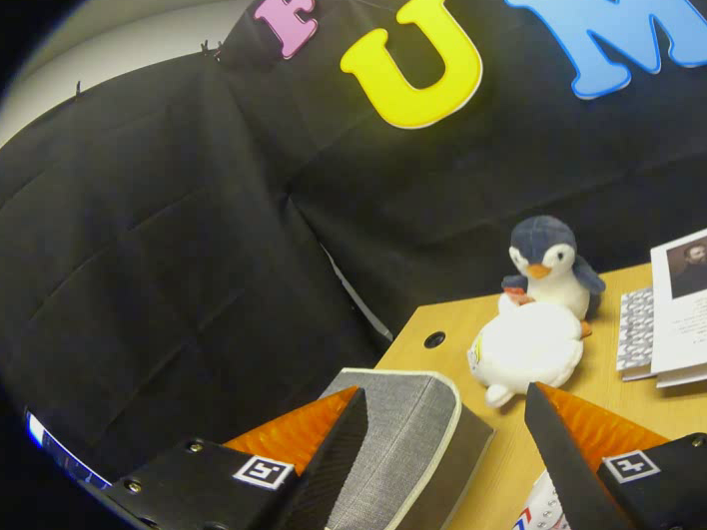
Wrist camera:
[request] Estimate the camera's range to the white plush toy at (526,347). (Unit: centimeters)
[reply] Roughly 39.5 centimeters.
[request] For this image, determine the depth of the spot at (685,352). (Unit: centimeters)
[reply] Roughly 20.6 centimeters.
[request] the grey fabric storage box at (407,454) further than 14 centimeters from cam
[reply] Yep.
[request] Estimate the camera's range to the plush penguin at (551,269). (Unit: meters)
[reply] Roughly 0.404 meters.
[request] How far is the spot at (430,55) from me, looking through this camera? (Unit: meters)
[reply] Roughly 0.518 meters.
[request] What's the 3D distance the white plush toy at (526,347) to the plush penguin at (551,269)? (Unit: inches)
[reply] Roughly 5.3 inches.
